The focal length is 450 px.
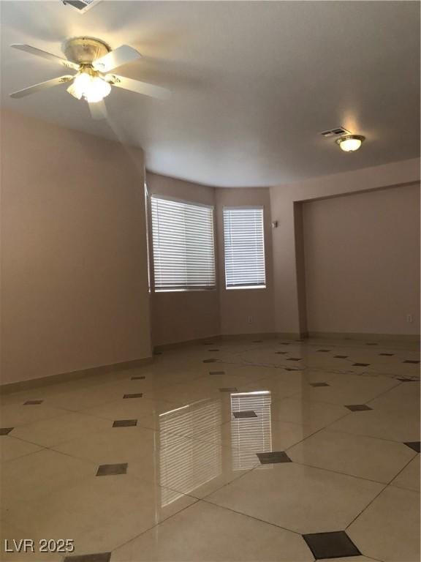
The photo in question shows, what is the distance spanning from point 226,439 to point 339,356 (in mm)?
3545

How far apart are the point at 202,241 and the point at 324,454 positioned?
231 inches

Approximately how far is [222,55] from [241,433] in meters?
2.88

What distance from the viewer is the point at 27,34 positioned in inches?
126

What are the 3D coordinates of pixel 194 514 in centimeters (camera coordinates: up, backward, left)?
(-98, -189, 7)

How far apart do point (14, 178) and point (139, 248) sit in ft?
5.87

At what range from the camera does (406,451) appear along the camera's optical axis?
8.20 feet

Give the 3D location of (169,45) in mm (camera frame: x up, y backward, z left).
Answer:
(1791, -3422, 309)

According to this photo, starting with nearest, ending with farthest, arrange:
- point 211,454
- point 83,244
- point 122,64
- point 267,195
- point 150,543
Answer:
point 150,543 < point 211,454 < point 122,64 < point 83,244 < point 267,195

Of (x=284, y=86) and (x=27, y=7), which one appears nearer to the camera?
(x=27, y=7)

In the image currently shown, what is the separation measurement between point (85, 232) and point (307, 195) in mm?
4291

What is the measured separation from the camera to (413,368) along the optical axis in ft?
16.2

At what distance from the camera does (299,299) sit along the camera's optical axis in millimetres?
8133

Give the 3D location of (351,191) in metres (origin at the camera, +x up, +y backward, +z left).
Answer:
(1.49, -7.47, -2.34)

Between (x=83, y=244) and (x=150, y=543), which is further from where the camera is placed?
(x=83, y=244)

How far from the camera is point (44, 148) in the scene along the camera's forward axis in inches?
191

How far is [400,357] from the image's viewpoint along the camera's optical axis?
5691mm

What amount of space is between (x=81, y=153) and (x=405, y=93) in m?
3.55

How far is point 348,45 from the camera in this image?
11.6ft

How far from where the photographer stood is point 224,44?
3449 millimetres

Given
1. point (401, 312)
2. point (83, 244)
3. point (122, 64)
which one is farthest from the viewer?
point (401, 312)

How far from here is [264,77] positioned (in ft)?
13.2

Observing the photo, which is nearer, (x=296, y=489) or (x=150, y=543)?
(x=150, y=543)
